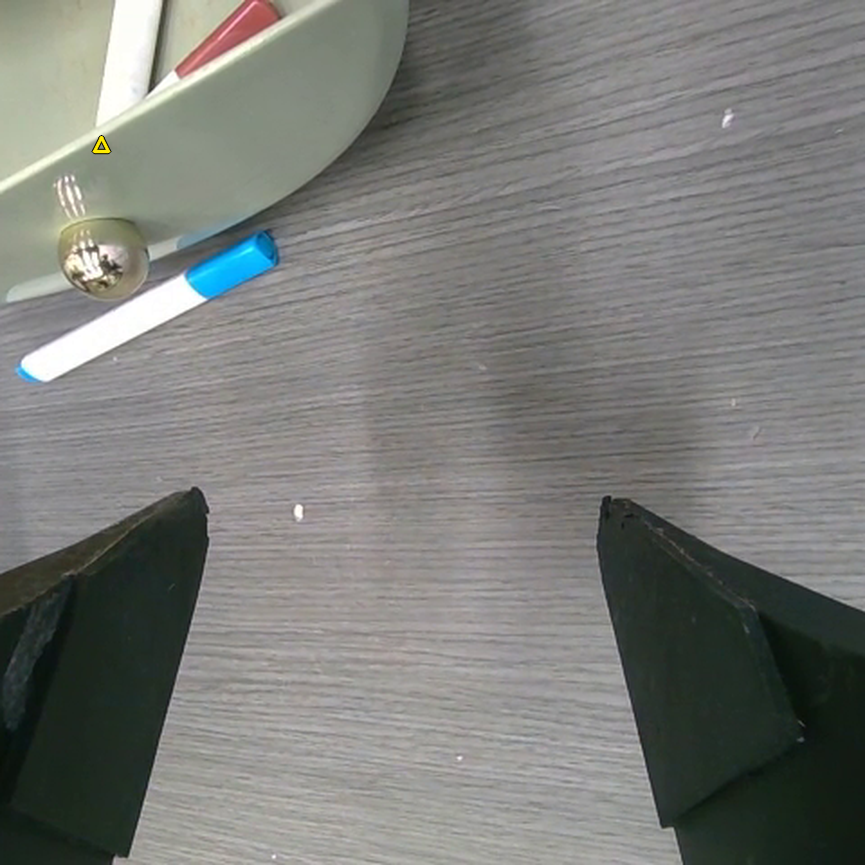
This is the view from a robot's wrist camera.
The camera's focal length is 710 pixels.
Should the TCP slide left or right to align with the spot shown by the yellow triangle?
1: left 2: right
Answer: 1
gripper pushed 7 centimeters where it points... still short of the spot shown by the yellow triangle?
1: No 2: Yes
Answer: 1
